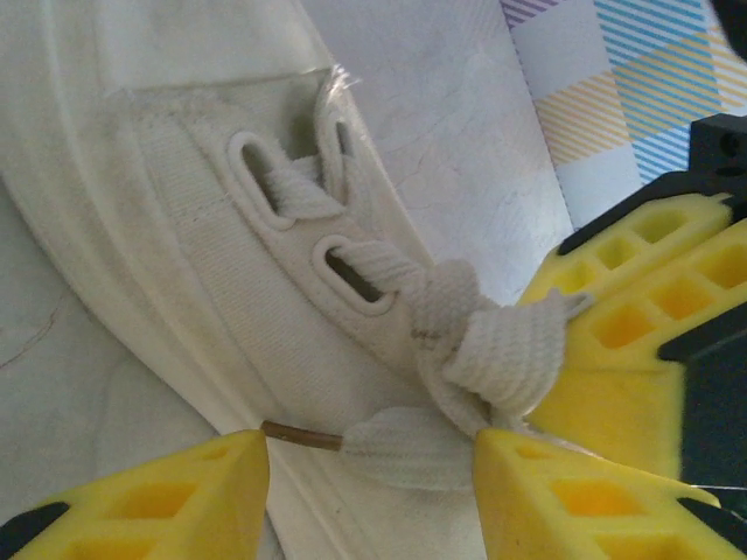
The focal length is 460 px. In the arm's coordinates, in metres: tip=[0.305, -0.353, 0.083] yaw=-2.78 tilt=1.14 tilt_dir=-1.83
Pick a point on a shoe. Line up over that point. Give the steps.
Shoe: at (193, 172)
Spot straight below the gripper: (322, 455)
Error right in the image ≈ -0.040 m
Error up in the image ≈ 0.053 m
Image right, in the arm's axes = (cos(yaw), sin(yaw)) = (cos(-2.78), sin(-2.78)) = (-0.935, -0.354)
Image up, in the arm's axes = (-sin(yaw), cos(yaw)) = (0.354, -0.935)
Move = error right × image right + error up × image up = -0.040 × (-0.935, -0.354) + 0.053 × (0.354, -0.935) = (0.056, -0.035) m
New position = tip + move = (0.305, -0.353) + (0.056, -0.035) = (0.361, -0.388) m
Distance to move = √(0.056² + (-0.035)²) = 0.066 m
Lined up already (within 0.02 m)? 0.066 ≥ 0.02, so no
